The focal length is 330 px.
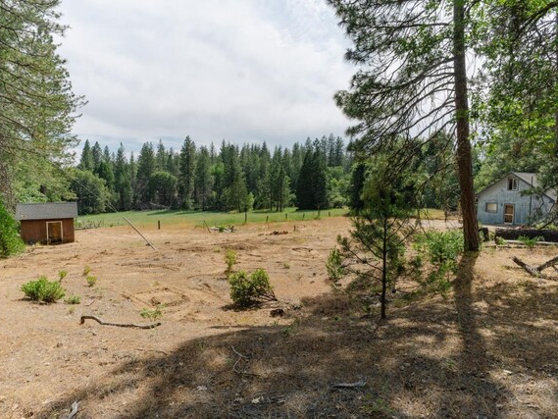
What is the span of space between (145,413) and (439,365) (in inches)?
122

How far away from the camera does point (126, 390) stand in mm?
3581

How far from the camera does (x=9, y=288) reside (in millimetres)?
8620

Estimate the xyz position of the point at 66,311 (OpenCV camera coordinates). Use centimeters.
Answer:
(-437, 210, 702)

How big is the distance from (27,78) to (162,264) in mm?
8284

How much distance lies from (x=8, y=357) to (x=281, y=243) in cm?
1774

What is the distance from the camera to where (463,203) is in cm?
896

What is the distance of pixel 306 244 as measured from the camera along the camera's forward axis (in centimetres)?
2102

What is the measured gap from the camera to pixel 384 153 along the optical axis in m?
9.30

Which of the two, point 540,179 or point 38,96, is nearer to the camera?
point 38,96

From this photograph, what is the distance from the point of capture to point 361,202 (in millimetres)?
5995

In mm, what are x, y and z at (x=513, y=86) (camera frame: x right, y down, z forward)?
(4770, -2493, 6671)

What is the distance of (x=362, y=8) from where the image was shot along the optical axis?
8186mm

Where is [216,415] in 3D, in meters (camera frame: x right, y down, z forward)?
(-0.57, 1.88, 3.08)

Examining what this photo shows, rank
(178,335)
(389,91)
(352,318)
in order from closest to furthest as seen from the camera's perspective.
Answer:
(178,335), (352,318), (389,91)

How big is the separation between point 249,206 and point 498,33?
60.5m

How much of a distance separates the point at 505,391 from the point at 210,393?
288 cm

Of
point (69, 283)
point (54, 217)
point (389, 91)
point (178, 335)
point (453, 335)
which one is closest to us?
point (453, 335)

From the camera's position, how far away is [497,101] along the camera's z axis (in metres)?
6.63

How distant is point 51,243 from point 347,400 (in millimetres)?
28013

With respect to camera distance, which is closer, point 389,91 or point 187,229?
point 389,91

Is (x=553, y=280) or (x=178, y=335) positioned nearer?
(x=178, y=335)

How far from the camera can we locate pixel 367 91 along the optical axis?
8664mm
